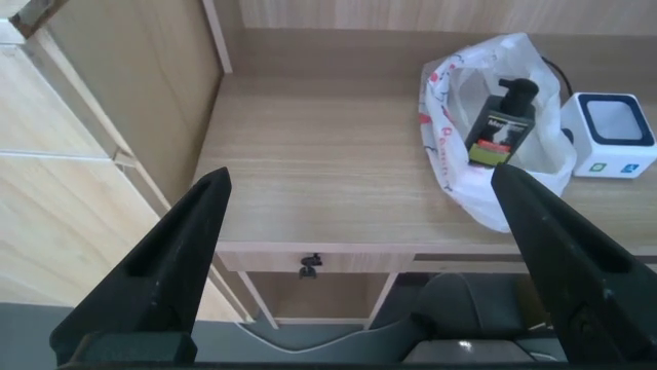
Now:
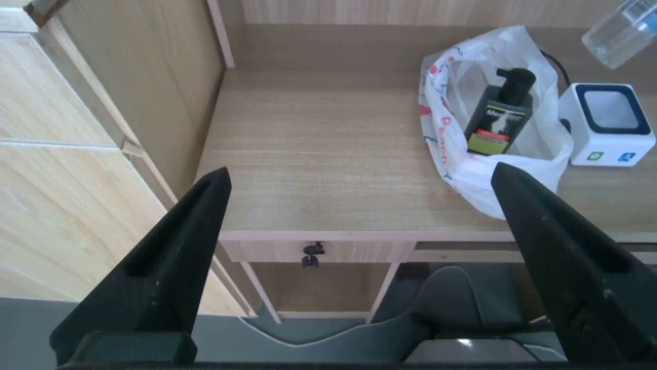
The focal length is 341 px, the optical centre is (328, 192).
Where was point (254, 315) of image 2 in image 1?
[251, 320]
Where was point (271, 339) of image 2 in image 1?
[268, 345]
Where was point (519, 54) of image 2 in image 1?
[521, 63]
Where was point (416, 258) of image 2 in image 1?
[415, 268]
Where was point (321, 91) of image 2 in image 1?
[320, 98]
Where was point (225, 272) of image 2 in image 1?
[222, 281]
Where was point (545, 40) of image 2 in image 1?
[547, 47]
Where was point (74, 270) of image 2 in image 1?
[68, 277]
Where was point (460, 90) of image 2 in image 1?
[461, 99]
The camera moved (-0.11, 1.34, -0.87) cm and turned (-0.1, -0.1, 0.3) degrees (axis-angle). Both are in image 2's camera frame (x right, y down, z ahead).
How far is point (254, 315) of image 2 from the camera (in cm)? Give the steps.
Same point in image 1: (251, 320)
Lens distortion: small
With the camera's turn undone = (251, 320) rotated by (0.1, 0.1, -0.3) degrees = (252, 320)
Shift in y = 320 − 315 = 5 px, too small to triangulate
Depth by eye ≈ 97.6 cm
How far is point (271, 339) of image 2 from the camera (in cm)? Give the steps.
Same point in image 1: (268, 345)
Lens distortion: small
With the camera's turn undone = (268, 345) rotated by (0.1, 0.1, -0.3) degrees = (269, 345)
Shift in y = 345 − 339 = 6 px, too small to triangulate
Depth by eye ≈ 99.2 cm
